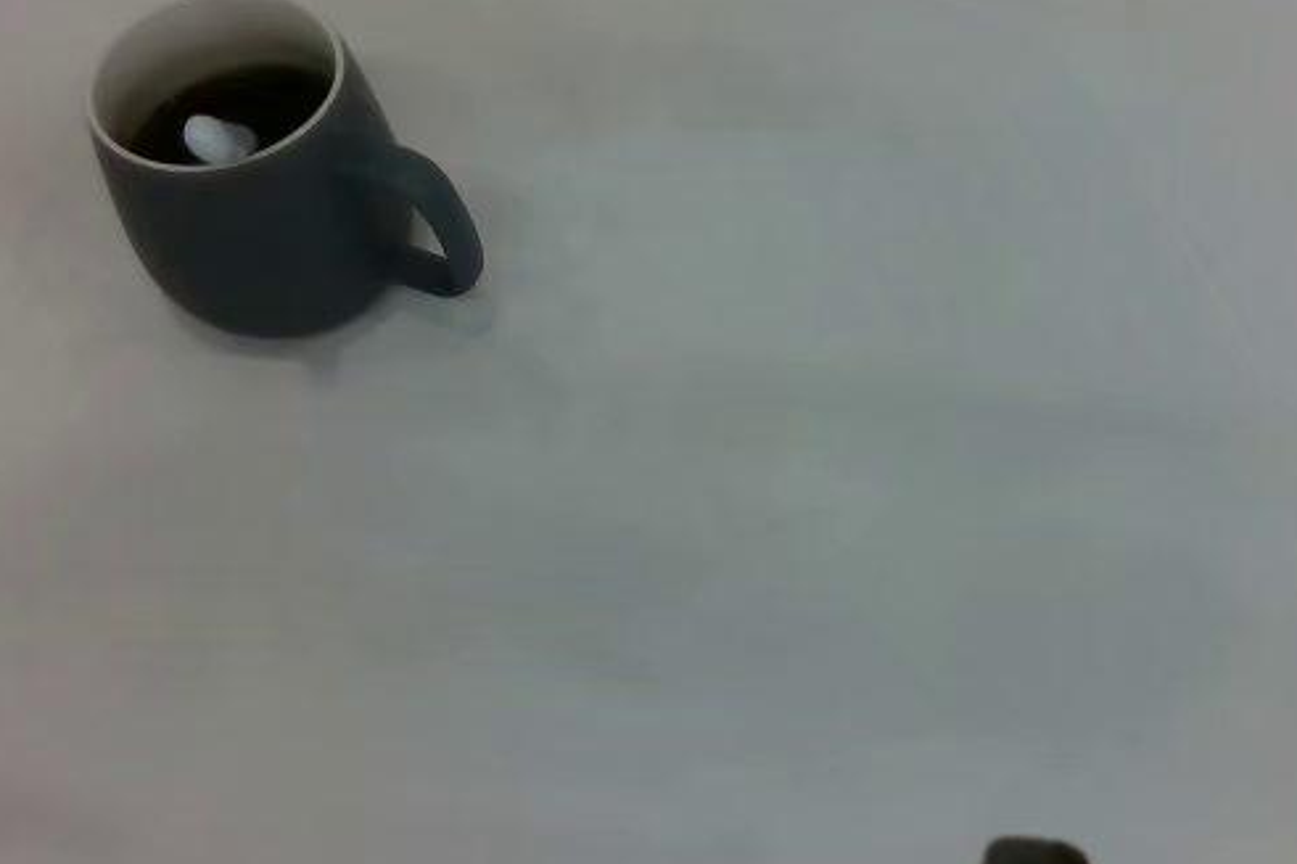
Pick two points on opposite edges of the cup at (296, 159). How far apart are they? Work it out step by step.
Real size ≈ 9.5 cm
Edges: (151, 270), (376, 99)
Size in pixels = sqrt((376 - 151)^2 + (270 - 99)^2) = 283 px
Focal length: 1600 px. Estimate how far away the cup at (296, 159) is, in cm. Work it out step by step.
Distance from the camera = focal length * real size / size in pixels = 1600 * 9.5 / 283 = 53.7 cm
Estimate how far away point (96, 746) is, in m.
0.490
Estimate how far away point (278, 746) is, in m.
0.490
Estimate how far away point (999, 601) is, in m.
0.517
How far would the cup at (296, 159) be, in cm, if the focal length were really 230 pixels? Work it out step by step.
Distance from the camera = focal length * real size / size in pixels = 230 * 9.5 / 283 = 7.7 cm
